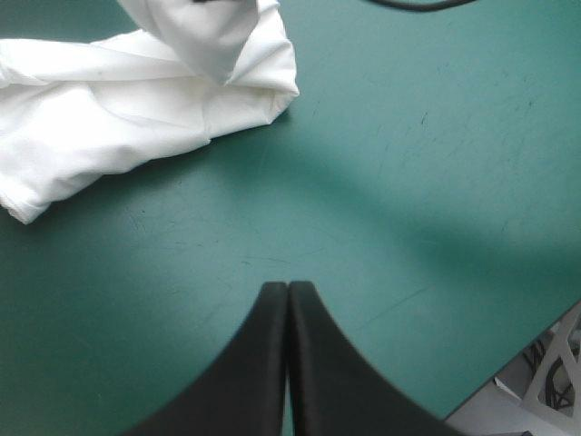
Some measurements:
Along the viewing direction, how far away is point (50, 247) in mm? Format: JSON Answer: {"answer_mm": 383}
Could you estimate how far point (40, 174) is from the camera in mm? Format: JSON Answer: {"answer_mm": 365}
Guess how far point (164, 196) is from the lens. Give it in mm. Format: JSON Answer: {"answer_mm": 409}
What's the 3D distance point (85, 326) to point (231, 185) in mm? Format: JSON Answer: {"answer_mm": 168}
